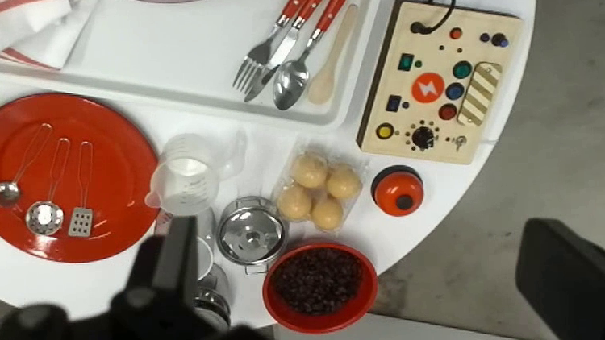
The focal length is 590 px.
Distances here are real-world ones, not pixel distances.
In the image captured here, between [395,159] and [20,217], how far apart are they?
515mm

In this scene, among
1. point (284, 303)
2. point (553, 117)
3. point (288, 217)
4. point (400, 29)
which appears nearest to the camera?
point (400, 29)

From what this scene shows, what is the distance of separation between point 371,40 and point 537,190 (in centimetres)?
121.0

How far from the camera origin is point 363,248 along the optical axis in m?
0.876

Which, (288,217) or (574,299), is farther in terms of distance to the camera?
(288,217)

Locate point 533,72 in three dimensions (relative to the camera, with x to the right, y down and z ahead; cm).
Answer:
(58.7, -25.2, 158.6)

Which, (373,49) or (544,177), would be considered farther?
(544,177)

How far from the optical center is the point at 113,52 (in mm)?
697

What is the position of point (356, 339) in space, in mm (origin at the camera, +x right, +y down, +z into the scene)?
(159, 507, 1791)

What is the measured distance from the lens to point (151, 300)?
0.111m

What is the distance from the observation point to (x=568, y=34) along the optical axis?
61.11 inches

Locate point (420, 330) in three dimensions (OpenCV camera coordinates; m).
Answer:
(0.367, 0.507, 1.911)

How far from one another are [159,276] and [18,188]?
72.3cm

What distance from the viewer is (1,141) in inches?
28.45

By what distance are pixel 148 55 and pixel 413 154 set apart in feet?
1.162

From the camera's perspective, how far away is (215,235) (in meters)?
0.811

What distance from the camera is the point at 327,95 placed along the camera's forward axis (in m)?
0.748

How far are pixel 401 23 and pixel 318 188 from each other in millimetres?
225

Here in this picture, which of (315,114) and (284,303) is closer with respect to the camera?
(315,114)

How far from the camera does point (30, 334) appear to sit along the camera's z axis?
0.097 meters

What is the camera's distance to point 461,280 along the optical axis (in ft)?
6.198

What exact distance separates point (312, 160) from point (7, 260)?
1.526 feet

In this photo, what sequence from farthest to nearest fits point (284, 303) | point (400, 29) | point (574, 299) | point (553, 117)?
1. point (553, 117)
2. point (284, 303)
3. point (400, 29)
4. point (574, 299)
